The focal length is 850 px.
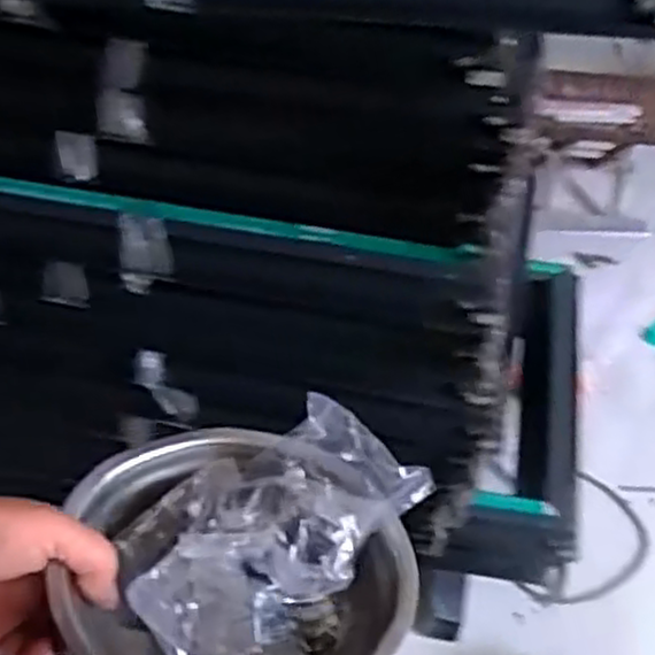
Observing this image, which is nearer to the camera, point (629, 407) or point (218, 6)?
point (218, 6)

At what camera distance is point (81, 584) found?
416mm

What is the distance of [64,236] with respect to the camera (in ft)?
3.204

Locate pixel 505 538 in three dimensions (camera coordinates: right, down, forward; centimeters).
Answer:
(26.5, 31.5, 124.9)

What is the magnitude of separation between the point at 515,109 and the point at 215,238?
346 millimetres

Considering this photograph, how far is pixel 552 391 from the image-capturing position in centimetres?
145.6

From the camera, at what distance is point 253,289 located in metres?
0.963

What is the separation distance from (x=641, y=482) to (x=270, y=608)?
4.412 feet

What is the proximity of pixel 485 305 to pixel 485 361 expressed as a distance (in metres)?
0.063

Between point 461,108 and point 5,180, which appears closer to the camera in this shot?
point 461,108

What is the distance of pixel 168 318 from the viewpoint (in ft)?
3.371

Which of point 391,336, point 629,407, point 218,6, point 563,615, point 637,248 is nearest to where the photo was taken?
point 218,6

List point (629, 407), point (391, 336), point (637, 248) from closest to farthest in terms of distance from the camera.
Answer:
point (391, 336) < point (629, 407) < point (637, 248)

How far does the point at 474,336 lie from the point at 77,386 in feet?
1.990

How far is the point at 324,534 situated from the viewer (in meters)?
0.444

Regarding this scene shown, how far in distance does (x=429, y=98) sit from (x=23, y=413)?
0.800m

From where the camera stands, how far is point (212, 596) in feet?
1.412

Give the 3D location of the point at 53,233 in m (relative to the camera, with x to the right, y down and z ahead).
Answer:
(-0.309, -0.105, 0.979)

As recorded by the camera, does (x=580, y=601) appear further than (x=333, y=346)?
Yes

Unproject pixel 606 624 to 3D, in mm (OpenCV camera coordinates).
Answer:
(483, 515, 1438)

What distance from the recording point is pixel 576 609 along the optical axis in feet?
4.762

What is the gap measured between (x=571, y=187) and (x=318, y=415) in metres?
1.778

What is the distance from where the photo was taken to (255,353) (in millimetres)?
1052
